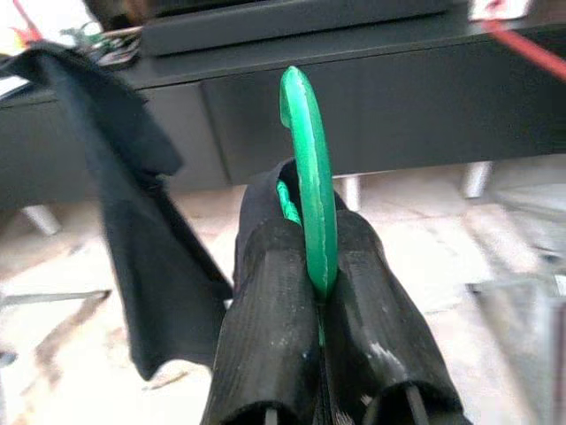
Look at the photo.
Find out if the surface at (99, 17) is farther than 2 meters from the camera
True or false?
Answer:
false
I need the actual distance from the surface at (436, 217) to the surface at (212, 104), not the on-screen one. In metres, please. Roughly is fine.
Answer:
About 0.75 meters.
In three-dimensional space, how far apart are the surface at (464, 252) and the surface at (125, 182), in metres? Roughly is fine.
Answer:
I'd say 0.97 meters.
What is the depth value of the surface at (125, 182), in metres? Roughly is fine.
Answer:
About 0.31 meters from the camera.
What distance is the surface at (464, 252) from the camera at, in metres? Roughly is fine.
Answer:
About 1.01 meters.
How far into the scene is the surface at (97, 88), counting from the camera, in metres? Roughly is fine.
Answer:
Around 0.34 meters.
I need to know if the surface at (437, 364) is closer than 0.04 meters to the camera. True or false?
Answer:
false
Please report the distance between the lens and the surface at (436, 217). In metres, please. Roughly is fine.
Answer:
Close to 1.12 meters.
